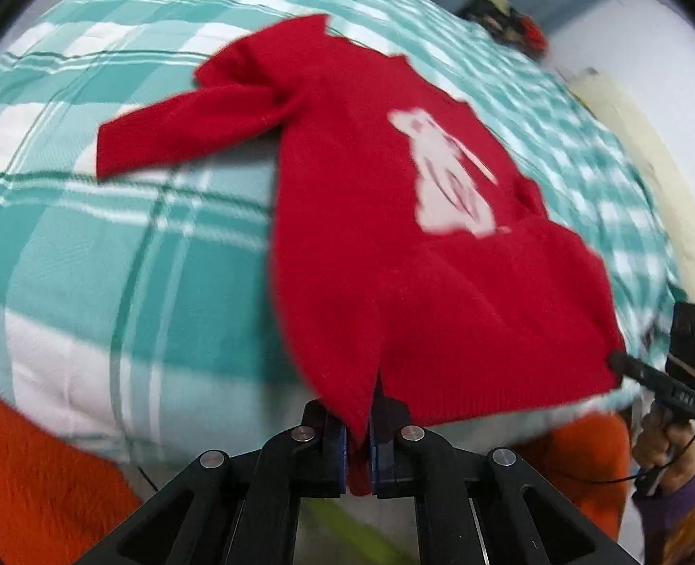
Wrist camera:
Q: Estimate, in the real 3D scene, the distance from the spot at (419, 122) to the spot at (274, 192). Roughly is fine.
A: Approximately 20 centimetres.
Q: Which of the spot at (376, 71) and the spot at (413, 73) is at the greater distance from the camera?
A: The spot at (413, 73).
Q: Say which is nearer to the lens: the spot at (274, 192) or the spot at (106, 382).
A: The spot at (106, 382).
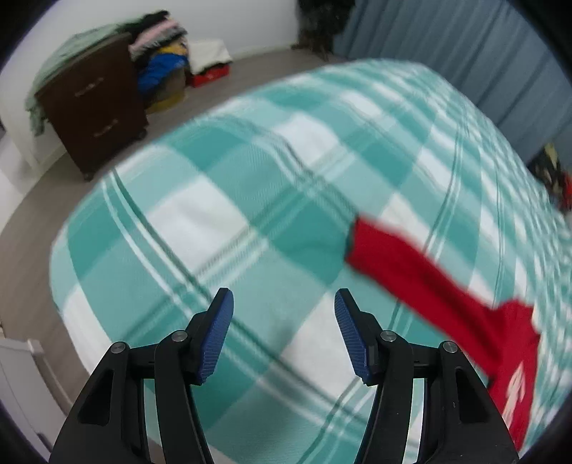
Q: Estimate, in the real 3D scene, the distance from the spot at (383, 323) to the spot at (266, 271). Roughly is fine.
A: Approximately 12 centimetres.
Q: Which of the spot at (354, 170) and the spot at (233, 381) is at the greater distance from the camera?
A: The spot at (354, 170).
